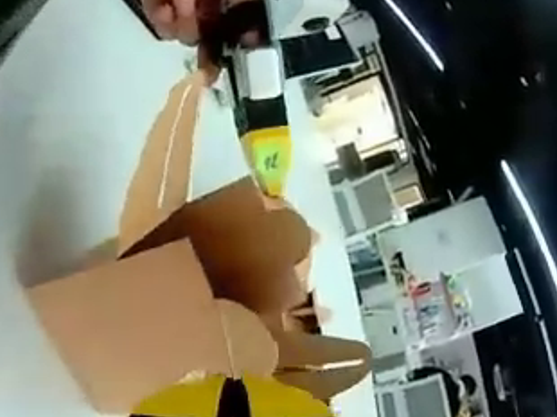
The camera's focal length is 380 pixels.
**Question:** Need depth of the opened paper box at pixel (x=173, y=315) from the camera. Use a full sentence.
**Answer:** The opened paper box at pixel (x=173, y=315) appears at a camera distance of 17 cm.

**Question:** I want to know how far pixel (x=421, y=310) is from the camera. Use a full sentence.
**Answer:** The range from the camera to pixel (x=421, y=310) is 372 cm.

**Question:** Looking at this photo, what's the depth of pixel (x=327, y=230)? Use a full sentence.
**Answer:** From the viewpoint of this photo, pixel (x=327, y=230) is 111 cm away.

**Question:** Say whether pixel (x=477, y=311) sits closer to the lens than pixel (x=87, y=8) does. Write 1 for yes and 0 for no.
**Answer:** 0

